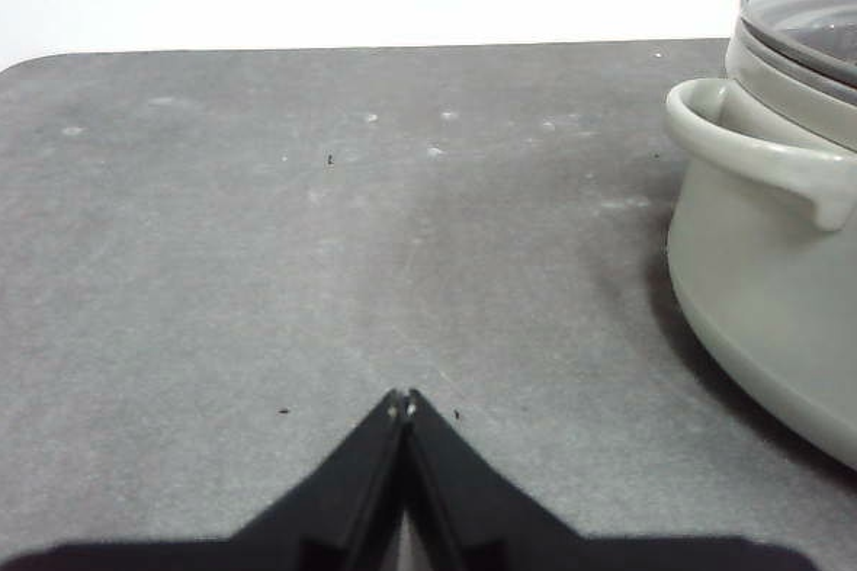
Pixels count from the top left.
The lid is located 27.6 cm from the end effector's fingertips.
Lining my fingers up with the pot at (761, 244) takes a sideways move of 12.4 cm right.
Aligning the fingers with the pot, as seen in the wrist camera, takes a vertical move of 0.1 cm up.
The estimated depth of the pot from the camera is 23.1 cm.
